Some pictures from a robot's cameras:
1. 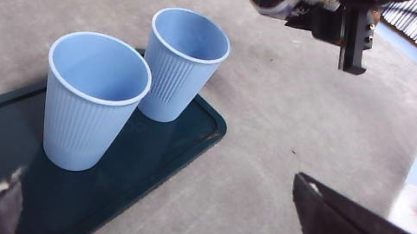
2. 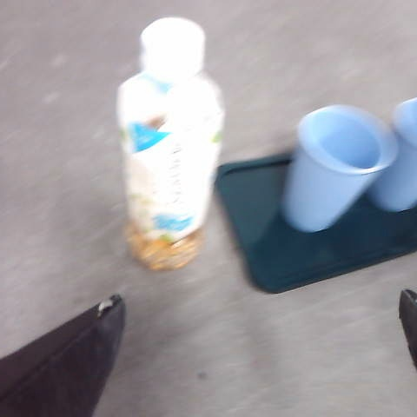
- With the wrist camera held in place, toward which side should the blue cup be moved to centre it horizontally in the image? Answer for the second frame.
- Left
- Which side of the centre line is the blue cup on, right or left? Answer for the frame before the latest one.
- Left
